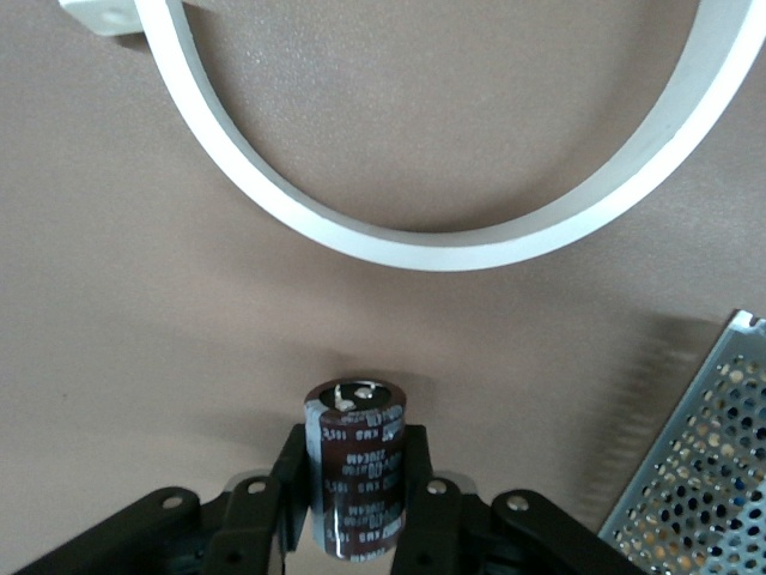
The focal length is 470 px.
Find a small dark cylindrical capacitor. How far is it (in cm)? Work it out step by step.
Location: (354, 416)
Edges: (311, 470), (401, 470)
Apparent span = 401 - 311 = 90 px
Actual span ~ 2.6 cm
Distance = focal length * actual span / apparent span = 470 * 2.6 / 90 = 13.6 cm
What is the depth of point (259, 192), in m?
0.125
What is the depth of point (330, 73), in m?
0.139
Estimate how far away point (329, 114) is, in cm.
14.2
